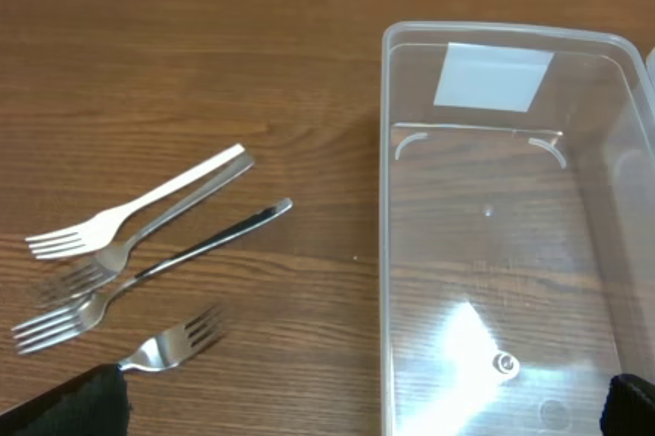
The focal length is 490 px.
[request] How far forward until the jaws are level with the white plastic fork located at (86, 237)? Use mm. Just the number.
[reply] 240
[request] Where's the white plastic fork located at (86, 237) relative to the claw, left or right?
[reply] left
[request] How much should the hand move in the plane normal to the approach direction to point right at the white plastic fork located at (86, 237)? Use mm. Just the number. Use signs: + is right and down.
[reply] [-204, 96]
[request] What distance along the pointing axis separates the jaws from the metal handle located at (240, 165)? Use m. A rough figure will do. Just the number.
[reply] 0.30
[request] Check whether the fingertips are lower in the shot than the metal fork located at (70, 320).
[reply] yes
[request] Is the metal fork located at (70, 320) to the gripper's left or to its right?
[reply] left
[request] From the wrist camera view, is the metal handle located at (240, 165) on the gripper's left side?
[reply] yes
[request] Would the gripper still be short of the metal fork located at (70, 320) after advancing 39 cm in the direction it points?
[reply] no
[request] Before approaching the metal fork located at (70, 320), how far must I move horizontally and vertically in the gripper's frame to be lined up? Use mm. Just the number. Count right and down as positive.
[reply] [-199, 132]
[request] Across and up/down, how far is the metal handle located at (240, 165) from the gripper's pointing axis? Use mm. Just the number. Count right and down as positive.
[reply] [-103, 64]
